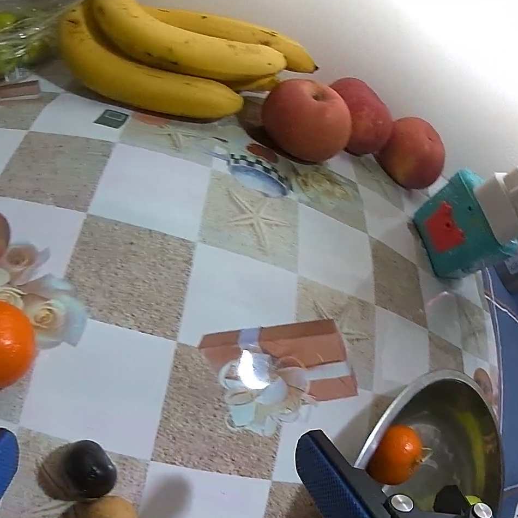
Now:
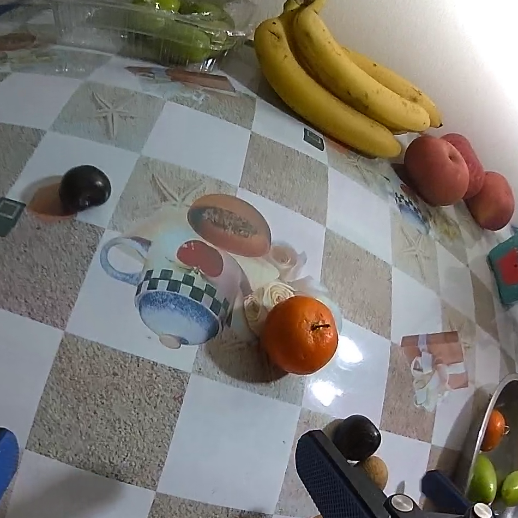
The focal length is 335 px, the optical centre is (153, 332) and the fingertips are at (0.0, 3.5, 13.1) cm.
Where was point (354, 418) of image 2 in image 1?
[79, 444]
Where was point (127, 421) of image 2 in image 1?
out of view
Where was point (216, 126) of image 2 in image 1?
out of view
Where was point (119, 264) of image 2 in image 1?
out of view
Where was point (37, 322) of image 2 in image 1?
out of view
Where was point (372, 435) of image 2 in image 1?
[98, 468]
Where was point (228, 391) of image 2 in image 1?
out of view
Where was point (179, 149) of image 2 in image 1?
out of view
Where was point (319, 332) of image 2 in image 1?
out of view
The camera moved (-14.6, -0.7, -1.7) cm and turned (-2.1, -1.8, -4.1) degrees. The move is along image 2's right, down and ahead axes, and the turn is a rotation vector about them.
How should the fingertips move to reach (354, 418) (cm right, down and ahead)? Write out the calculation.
Match in image 1: (79, 444)
Lens distortion: too large to triangulate
Depth by eye ≈ 15.9 cm
Right of the camera ≈ 11.2 cm
Down from the camera ≈ 4.9 cm
From the fingertips = (right, down, depth) - fingertips = (11.2, 4.9, 15.9) - (0.0, 3.5, 13.1) = (11.2, 1.4, 2.8) cm
Between the fingers? no
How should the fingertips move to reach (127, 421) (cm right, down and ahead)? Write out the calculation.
Match in image 1: out of view, so can't triangulate
Depth by eye ≈ 15.7 cm
Right of the camera = (x - centre x) × depth / focal length = (127 - 153) × 15.7 / 335 = -1.2 cm
Down from the camera = (y - centre y) × depth / focal length = (421 - 332) × 15.7 / 335 = 4.2 cm
From the fingertips = (right, down, depth) - fingertips = (-1.2, 4.2, 15.7) - (0.0, 3.5, 13.1) = (-1.2, 0.7, 2.6) cm
Between the fingers? no
